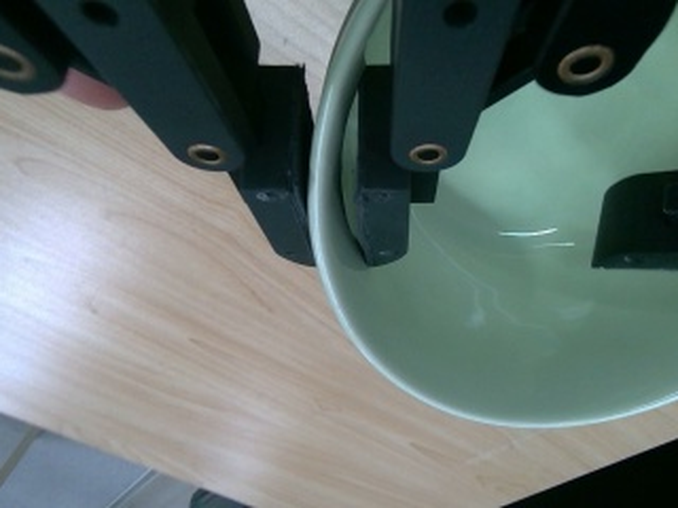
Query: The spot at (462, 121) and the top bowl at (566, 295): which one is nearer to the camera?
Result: the spot at (462, 121)
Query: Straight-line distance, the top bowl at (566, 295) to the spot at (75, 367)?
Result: about 12.5 in
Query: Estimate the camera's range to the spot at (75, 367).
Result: about 12.8 in
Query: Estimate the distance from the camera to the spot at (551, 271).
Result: about 5.6 in
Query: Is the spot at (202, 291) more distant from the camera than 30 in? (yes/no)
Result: no
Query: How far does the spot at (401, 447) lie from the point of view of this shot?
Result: about 13.5 in
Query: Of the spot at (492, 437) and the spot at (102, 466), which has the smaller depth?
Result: the spot at (492, 437)
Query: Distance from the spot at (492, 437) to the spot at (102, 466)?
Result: about 78.4 in
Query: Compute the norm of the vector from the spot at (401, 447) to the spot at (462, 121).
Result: about 13.0 in
